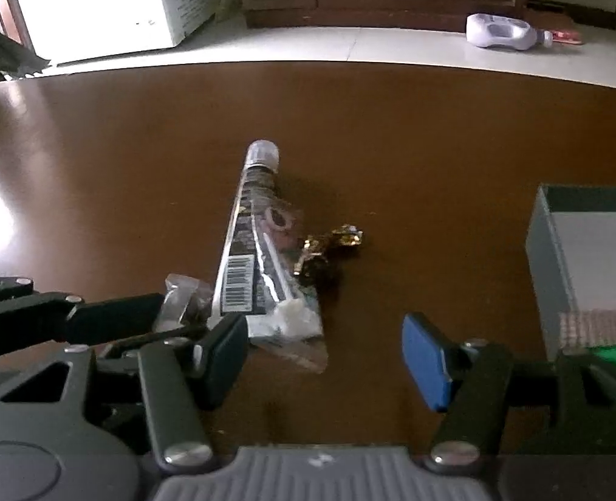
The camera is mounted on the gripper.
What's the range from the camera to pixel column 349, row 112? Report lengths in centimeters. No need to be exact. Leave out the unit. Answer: 33
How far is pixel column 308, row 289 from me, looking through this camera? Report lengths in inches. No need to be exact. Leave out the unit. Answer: 8
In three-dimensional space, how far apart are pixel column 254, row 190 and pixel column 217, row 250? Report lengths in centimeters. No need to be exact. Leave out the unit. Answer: 4
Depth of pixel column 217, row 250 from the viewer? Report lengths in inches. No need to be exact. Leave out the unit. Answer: 10
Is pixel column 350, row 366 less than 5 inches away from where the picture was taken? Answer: No.
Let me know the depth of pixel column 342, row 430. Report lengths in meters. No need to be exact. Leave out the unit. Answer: 0.18
